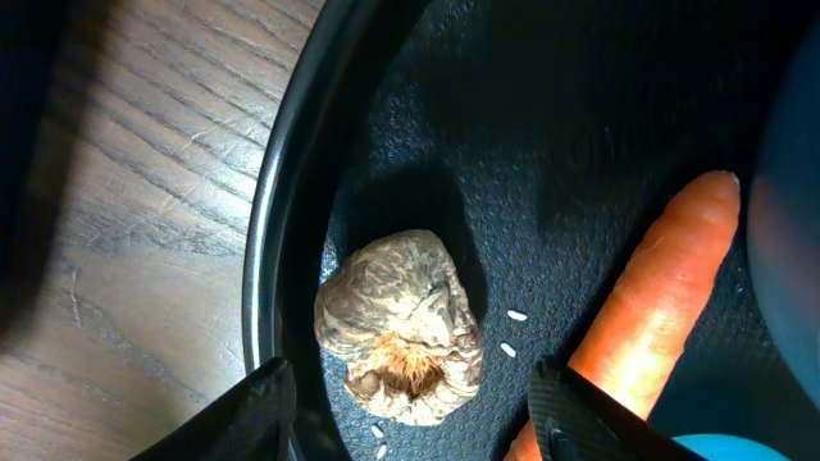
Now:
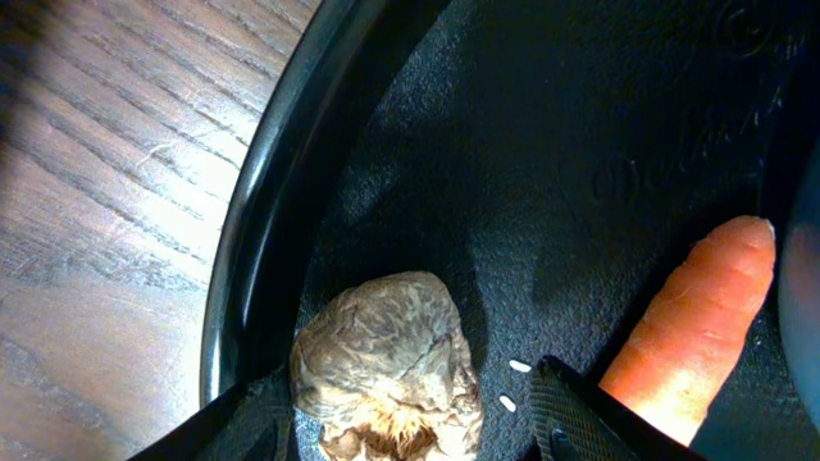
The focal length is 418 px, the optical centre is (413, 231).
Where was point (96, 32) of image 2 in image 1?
[145, 41]
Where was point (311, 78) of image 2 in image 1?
[320, 69]
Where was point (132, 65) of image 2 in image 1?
[174, 66]
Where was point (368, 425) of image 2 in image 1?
[386, 367]
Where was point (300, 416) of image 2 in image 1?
[326, 357]
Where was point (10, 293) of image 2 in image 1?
[86, 263]
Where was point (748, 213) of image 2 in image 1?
[717, 167]
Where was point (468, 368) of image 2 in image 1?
[466, 312]
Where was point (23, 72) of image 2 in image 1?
[88, 78]
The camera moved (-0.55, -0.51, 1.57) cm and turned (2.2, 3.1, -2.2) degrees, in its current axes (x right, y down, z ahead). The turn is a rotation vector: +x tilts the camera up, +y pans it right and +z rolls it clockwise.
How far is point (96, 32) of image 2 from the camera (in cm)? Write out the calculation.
Same point in image 1: (145, 41)
Lens distortion: small
Corrected for the turn = (145, 41) rotated by (-2.2, -3.1, 2.2) degrees = (124, 43)
Shift in x = 124 − 96 = 28 px
Pixels from centre = 124 − 413 = -289 px
Depth = (focal length × move right − pixels from centre × move ahead) / shift = (418 × (-0.55) − (-289) × 1.57) / 28 = (-229.9 − (-453.73)) / 28 = 223.83 / 28 = 8.0 cm
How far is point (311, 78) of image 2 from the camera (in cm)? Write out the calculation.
Same point in image 1: (320, 69)
Lens distortion: small
Corrected for the turn = (320, 69) rotated by (-2.2, -3.1, 2.2) degrees = (303, 81)
Shift in x = 303 − 311 = -8 px, too small to triangulate
Depth by eye ≈ 7.0 cm
